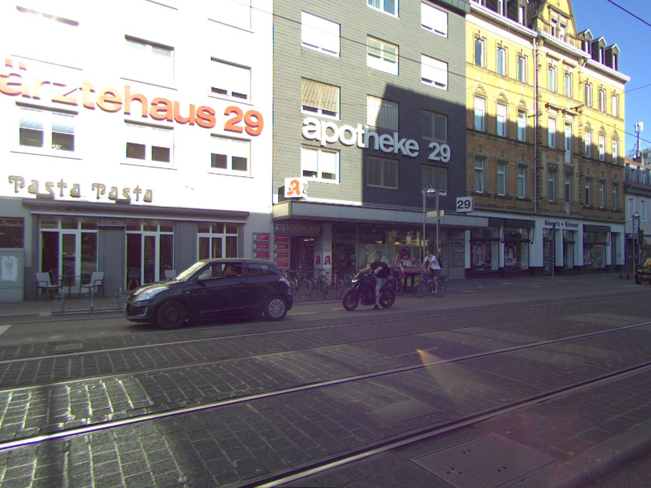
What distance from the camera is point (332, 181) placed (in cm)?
1967

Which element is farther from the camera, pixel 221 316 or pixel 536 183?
pixel 536 183

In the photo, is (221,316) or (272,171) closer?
(221,316)

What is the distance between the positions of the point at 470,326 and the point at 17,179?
46.6ft

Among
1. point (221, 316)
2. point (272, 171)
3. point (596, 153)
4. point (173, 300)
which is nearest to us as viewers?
point (173, 300)

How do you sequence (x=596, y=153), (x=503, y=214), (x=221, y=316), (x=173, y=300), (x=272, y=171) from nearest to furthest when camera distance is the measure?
(x=173, y=300), (x=221, y=316), (x=272, y=171), (x=503, y=214), (x=596, y=153)

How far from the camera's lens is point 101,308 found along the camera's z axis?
35.5 feet

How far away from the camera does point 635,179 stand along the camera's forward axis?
40.4 m

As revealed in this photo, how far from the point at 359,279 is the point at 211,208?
299 inches

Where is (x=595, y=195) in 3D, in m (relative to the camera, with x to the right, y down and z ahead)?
(22.25, -3.83, 34.47)

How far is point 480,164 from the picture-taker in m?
26.5

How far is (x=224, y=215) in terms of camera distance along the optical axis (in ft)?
54.3

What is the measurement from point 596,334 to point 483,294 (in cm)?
818

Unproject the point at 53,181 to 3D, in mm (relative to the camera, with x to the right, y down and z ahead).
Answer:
(-9379, -2052, 13317)

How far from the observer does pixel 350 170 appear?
66.8ft

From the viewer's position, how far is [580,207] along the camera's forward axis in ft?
109

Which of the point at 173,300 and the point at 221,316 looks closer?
the point at 173,300

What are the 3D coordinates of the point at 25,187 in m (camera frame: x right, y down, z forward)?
(-10.04, -1.83, 12.84)

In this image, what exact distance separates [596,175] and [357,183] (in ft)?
82.8

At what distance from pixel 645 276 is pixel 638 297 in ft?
42.6

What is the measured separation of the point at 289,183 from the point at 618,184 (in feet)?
111

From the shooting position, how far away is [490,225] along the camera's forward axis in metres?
27.7

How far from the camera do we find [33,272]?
12948mm
